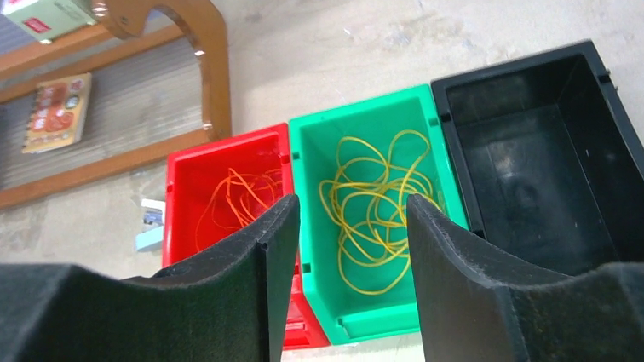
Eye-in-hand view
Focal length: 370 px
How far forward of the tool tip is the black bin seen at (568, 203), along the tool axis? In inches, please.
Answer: 3.3
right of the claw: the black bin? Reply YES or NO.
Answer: YES
